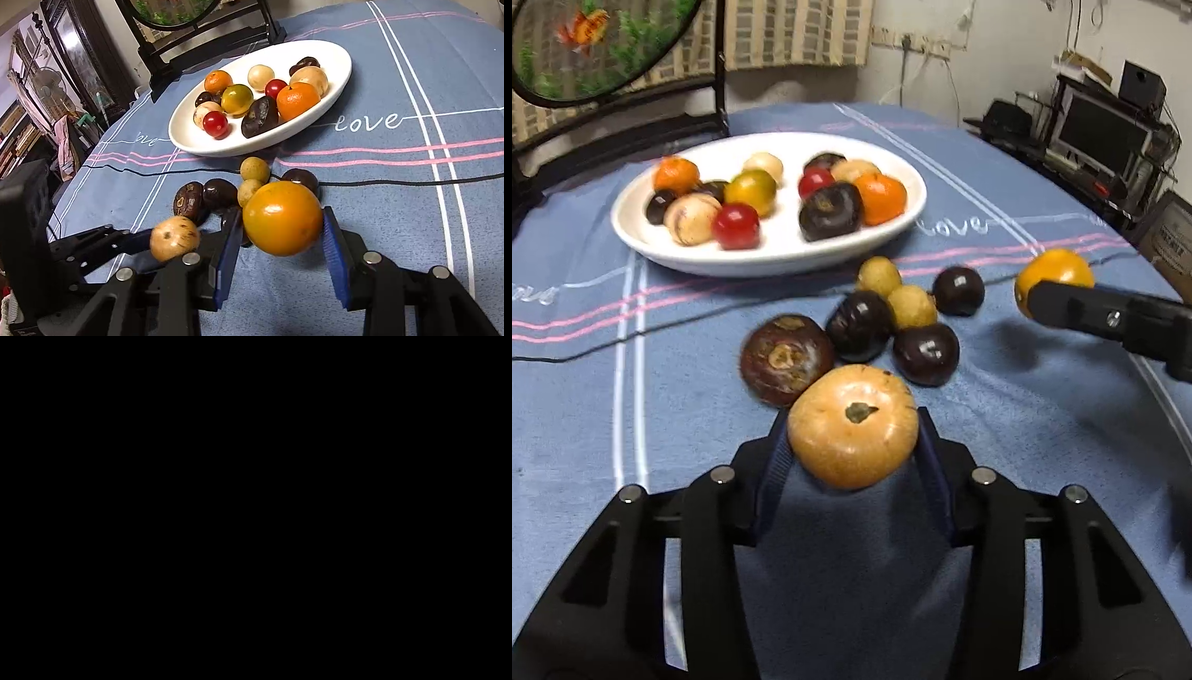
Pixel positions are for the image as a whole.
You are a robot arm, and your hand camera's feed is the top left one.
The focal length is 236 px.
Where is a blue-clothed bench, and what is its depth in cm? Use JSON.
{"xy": [478, 76], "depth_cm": 18.7}
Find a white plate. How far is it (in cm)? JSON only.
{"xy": [336, 87], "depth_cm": 22.0}
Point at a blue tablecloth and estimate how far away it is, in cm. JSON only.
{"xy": [478, 210], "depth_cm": 11.4}
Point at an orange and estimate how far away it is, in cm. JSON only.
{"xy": [282, 224], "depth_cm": 10.1}
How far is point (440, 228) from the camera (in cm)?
12.1
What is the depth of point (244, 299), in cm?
13.7
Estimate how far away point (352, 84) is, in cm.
26.6
